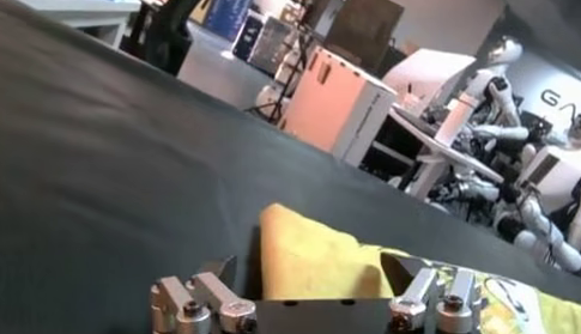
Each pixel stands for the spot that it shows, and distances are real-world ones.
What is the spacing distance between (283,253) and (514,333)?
15.3cm

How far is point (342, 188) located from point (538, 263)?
1.255 feet

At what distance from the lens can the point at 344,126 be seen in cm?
116.7

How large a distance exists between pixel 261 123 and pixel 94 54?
20.6cm

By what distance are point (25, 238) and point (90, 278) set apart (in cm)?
3.4

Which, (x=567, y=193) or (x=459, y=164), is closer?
(x=459, y=164)

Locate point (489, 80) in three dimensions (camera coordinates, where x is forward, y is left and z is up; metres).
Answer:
(2.686, -1.369, 0.592)

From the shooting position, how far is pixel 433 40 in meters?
7.418

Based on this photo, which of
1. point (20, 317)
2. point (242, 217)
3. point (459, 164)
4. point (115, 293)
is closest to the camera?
point (20, 317)

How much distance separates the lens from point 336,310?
0.553 feet

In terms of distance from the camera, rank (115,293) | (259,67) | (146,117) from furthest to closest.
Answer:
(259,67)
(146,117)
(115,293)

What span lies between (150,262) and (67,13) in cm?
62.4

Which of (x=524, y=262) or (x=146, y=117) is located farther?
(x=524, y=262)

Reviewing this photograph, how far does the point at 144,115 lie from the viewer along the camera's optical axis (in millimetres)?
358

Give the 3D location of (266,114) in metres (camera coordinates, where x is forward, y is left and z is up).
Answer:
(3.652, 0.221, 0.485)

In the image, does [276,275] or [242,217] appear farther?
[242,217]

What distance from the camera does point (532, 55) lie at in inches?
262.68

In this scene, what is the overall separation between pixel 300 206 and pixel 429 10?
7.908 metres

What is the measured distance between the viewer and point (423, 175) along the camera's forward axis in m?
1.537

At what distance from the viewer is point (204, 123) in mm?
413

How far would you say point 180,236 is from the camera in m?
0.233

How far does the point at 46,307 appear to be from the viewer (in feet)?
0.506

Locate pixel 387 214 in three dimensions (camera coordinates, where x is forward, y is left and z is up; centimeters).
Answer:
(44.5, -11.0, -5.4)
